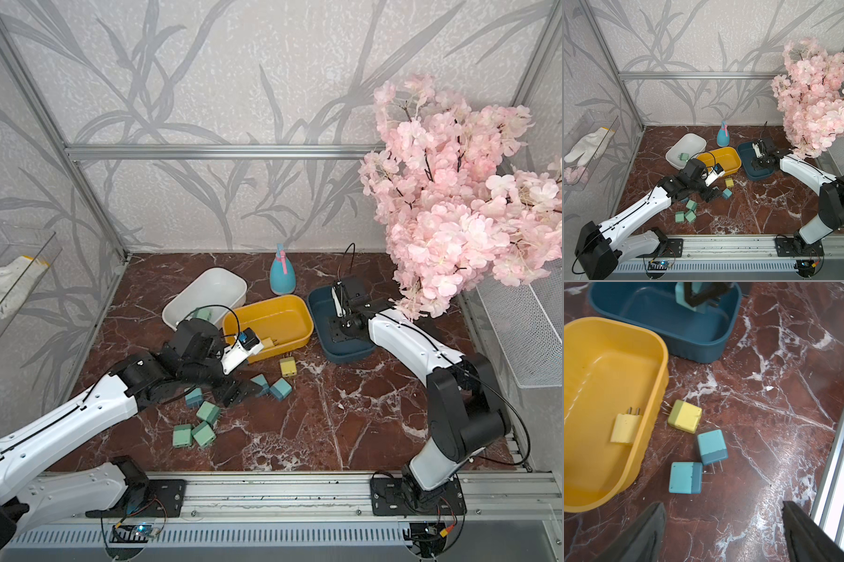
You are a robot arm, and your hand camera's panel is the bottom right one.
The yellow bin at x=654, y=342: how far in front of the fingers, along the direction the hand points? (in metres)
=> 0.218 m
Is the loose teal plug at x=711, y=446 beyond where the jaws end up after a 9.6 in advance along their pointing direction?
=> Nope
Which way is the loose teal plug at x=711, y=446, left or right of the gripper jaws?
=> Left
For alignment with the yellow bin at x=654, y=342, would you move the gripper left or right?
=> Left
